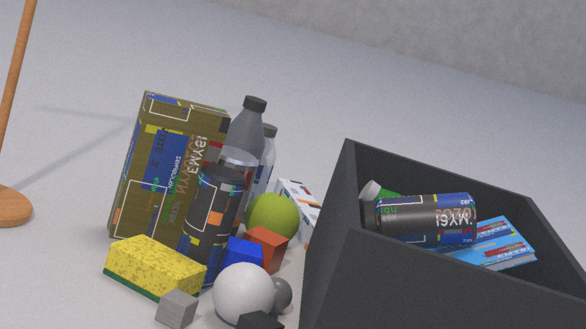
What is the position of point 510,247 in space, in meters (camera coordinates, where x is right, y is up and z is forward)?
(0.234, -0.090, 0.975)

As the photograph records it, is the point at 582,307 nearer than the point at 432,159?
Yes

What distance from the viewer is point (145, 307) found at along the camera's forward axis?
3.063ft

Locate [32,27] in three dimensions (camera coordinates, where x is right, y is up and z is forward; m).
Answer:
(-0.602, 0.316, 2.091)

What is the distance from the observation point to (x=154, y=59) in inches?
86.12

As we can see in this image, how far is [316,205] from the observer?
1.329 metres

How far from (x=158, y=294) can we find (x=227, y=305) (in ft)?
0.248

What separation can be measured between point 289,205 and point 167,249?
0.799ft

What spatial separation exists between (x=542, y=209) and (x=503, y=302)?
117.4 centimetres

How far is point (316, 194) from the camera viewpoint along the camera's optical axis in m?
1.522

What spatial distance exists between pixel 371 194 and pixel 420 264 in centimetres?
31.4

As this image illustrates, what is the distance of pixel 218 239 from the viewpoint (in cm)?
100.1

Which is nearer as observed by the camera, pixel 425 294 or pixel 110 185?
pixel 425 294

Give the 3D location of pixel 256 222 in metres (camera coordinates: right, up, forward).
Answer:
(-0.048, -0.076, 1.186)

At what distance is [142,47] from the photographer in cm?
228.9

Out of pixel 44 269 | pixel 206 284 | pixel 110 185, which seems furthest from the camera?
pixel 110 185

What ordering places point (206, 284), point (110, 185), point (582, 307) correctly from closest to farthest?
1. point (582, 307)
2. point (206, 284)
3. point (110, 185)

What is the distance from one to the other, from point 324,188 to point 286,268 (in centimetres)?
43.1

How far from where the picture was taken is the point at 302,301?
41.54 inches

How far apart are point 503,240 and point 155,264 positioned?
1.260 ft

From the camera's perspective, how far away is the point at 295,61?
289.0 centimetres

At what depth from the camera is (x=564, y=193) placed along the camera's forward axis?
2.211 metres

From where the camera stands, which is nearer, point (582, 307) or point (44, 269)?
point (582, 307)
